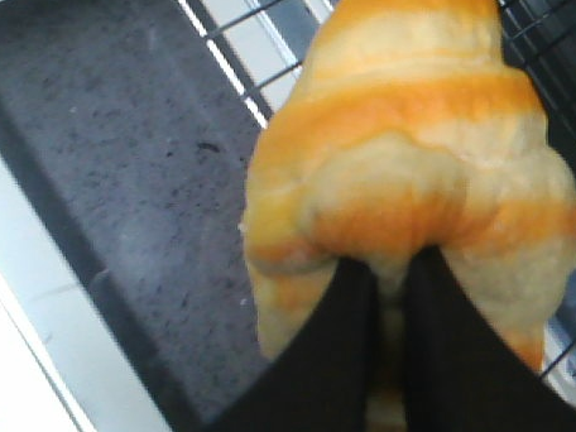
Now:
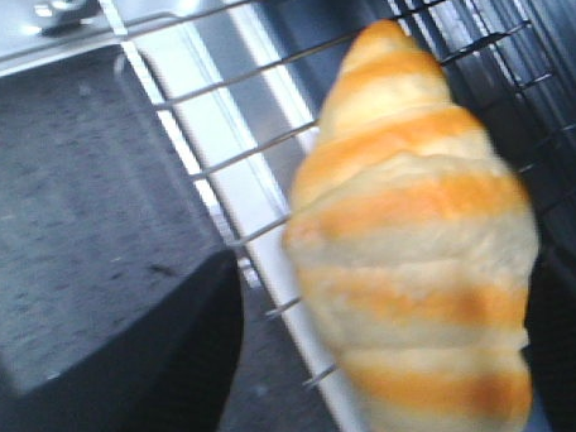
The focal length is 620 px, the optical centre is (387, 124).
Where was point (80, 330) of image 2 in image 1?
[144, 199]
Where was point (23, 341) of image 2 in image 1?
[97, 209]
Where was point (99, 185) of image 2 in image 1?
[148, 77]
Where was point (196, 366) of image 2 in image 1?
on the gripper
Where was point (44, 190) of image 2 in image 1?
[101, 84]
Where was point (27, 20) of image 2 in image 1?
out of view
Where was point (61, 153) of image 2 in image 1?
[112, 52]
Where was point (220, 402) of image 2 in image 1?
on the gripper
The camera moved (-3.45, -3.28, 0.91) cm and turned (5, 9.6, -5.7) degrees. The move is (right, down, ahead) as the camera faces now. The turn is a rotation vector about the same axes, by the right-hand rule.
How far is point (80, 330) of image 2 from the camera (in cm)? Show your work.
Same point in image 1: (144, 199)
Lens distortion: small
Corrected for the turn = (144, 199) rotated by (-5, -9.6, 5.7) degrees = (0, 231)
Shift in y = 231 - 330 = -99 px
Pixels from centre = 231 - 124 = 107 px
Depth = (focal length * move down - pixels from centre * move ahead) / shift = (620 * (-3.28) - 107 * 0.91) / (-99) = (-2033.6 - 97.37) / (-99) = -2130.97 / (-99) = 21.5 cm
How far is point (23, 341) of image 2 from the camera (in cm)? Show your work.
Same point in image 1: (97, 209)
Lens distortion: small
Corrected for the turn = (97, 209) rotated by (-5, -9.6, 5.7) degrees = (-59, 238)
Shift in y = 238 - 341 = -103 px
Pixels from centre = 238 - 124 = 114 px
Depth = (focal length * move down - pixels from centre * move ahead) / shift = (620 * (-3.28) - 114 * 0.91) / (-103) = (-2033.6 - 103.74) / (-103) = -2137.34 / (-103) = 20.8 cm
